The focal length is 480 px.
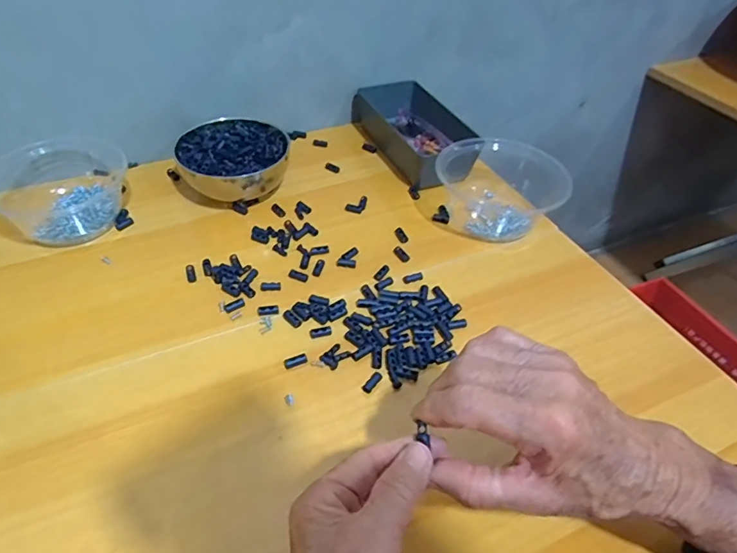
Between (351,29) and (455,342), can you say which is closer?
(455,342)

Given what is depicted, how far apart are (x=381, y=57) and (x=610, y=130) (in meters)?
0.616

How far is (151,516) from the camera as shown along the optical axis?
1.017ft

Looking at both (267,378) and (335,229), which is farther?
(335,229)

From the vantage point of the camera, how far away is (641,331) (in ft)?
1.498

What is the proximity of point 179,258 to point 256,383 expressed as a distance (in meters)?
0.169

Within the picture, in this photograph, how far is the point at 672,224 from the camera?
136.6 centimetres

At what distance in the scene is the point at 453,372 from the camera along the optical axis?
27.6cm

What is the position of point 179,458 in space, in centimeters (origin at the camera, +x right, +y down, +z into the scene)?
(-13.5, 12.9, 33.6)

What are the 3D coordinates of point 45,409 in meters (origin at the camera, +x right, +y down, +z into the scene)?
(-0.250, 0.103, 0.361)

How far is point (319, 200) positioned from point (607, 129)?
0.746m

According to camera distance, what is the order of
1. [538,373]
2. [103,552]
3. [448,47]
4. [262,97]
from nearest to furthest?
[538,373] < [103,552] < [262,97] < [448,47]

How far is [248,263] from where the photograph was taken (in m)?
0.476

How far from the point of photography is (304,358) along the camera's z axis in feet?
1.318

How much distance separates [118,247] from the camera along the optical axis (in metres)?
0.482

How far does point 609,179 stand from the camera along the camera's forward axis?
44.90 inches

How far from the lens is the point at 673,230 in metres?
1.382

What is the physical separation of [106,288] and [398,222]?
0.303 m

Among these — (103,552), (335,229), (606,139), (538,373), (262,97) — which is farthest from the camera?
(606,139)

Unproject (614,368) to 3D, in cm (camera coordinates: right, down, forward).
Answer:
(21.1, 7.9, 42.9)

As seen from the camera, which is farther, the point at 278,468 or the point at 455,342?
the point at 455,342

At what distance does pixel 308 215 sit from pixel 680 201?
45.36 inches

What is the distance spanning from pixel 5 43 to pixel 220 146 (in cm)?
21.8
